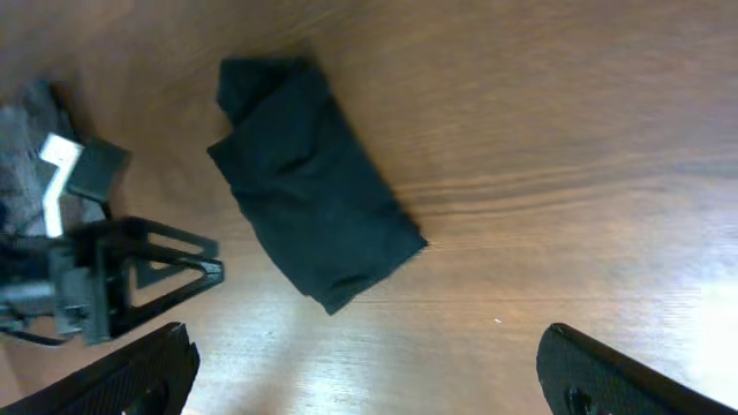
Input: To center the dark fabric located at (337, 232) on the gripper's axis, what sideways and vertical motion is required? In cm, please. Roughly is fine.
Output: left 3 and down 9
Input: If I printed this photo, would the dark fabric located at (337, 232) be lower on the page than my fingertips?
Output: no
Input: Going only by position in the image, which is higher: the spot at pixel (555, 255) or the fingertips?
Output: the spot at pixel (555, 255)
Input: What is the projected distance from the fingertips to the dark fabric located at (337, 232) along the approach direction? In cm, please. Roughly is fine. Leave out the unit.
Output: 22
